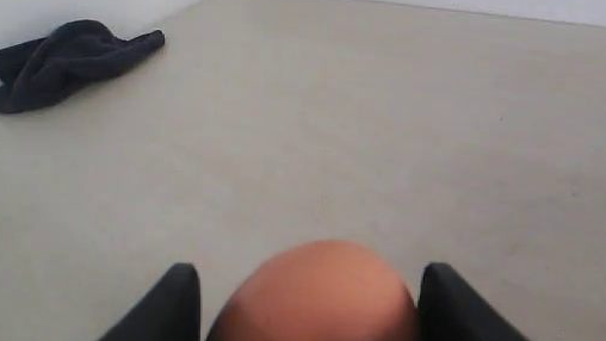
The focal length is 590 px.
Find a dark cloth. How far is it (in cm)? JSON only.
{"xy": [68, 61], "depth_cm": 67.4}
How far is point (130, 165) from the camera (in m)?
0.521
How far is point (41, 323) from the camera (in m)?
0.375
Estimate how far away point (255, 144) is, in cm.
49.3
